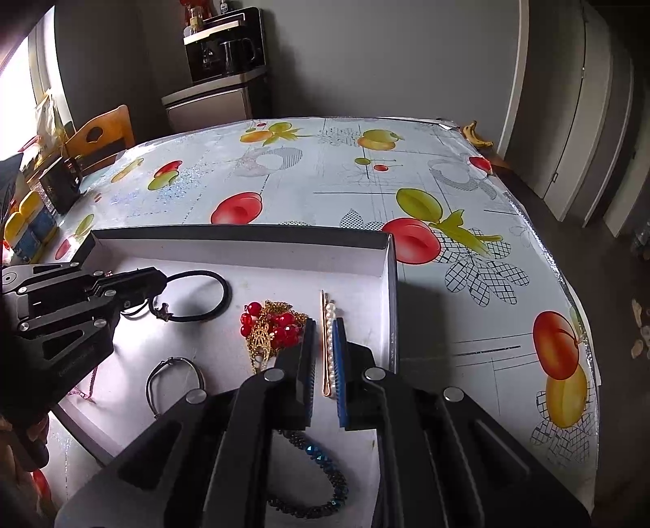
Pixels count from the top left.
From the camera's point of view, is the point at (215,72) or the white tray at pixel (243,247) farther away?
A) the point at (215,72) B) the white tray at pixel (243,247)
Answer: A
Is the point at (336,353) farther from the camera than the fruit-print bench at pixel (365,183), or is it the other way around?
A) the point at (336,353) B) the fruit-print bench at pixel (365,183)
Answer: B
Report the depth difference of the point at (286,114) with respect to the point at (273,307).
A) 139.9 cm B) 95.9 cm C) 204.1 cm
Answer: B
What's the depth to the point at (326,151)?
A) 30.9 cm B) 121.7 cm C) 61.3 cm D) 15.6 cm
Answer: A
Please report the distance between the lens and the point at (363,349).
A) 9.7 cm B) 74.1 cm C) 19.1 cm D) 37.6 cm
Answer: A
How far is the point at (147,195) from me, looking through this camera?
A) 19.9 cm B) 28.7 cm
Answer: B
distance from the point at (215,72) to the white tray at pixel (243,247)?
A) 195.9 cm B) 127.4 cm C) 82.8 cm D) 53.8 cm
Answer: B
